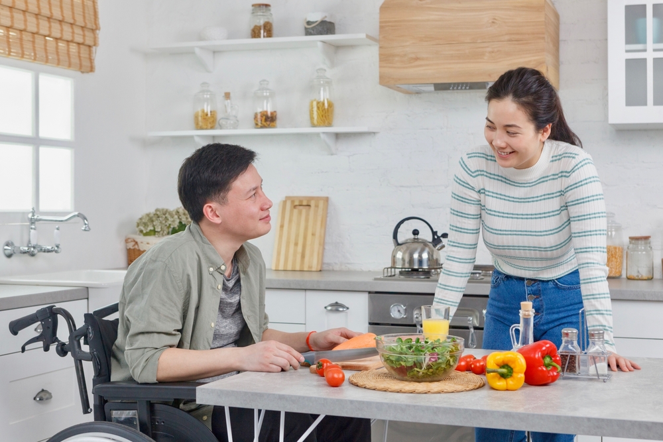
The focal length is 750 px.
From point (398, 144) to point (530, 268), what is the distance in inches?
71.9

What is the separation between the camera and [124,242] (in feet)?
13.7

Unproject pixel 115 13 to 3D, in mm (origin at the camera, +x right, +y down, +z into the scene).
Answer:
(-1182, -1134, 4094)

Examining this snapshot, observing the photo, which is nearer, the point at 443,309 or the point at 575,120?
the point at 443,309

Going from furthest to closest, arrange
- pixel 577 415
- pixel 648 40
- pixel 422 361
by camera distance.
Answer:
pixel 648 40 → pixel 422 361 → pixel 577 415

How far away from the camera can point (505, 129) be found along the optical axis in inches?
81.2

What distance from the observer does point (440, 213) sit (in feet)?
12.6

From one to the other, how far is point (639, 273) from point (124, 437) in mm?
2553

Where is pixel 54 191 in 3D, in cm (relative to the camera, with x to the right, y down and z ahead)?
(-139, -15, 375)

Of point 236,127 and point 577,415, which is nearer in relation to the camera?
point 577,415

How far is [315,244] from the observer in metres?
3.98

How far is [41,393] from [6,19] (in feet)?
5.39

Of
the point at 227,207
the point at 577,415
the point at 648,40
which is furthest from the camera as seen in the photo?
the point at 648,40

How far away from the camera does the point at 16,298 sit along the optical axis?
9.02ft

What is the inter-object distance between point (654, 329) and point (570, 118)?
1.15 m

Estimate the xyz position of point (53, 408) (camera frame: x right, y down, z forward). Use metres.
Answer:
(-1.10, 0.74, 2.96)

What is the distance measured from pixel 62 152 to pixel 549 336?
2.67m

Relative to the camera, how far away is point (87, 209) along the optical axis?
3910 mm

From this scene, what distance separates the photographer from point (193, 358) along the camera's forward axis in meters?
1.80

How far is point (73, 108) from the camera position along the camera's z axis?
3.81 metres

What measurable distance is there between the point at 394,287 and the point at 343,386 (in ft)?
5.57

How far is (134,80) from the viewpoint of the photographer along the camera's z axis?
4.29 meters

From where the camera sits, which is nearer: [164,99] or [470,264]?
[470,264]
